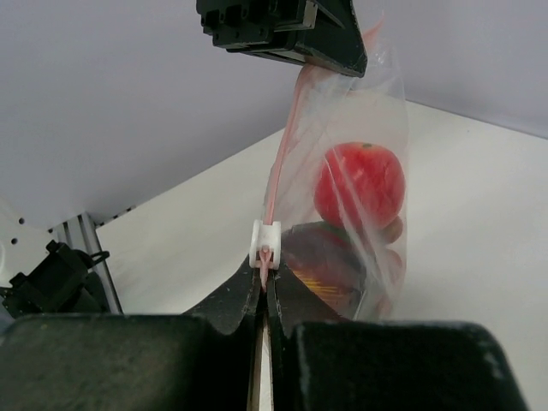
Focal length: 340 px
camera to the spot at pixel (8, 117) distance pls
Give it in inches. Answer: 22.1 inches
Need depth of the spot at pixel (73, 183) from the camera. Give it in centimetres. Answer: 66.3 centimetres
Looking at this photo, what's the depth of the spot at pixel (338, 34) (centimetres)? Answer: 19.0 centimetres
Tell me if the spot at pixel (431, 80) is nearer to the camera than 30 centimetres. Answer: nope
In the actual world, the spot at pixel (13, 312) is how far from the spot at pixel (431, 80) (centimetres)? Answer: 81.5 centimetres
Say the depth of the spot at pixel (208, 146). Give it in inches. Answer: 30.9 inches
